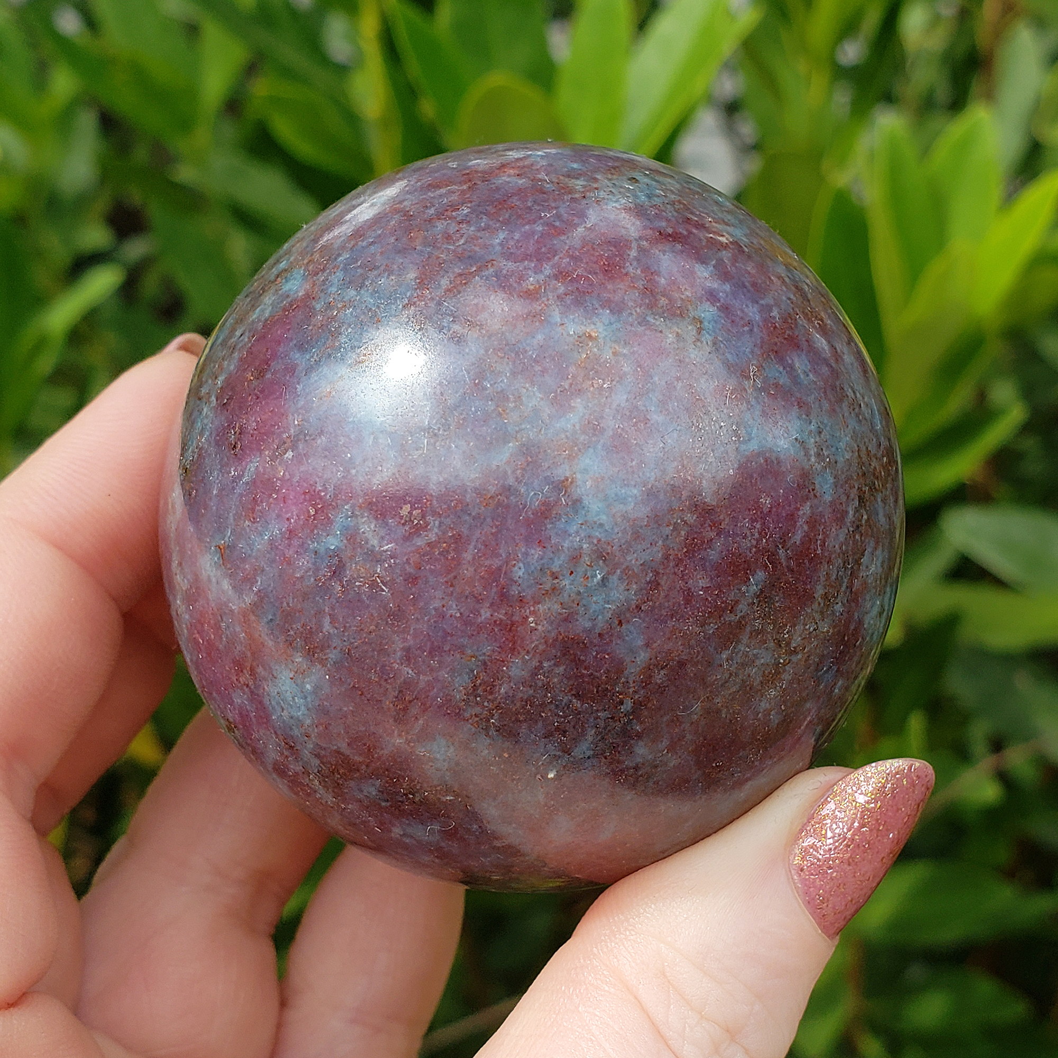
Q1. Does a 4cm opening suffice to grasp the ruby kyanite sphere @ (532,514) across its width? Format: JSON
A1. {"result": false}

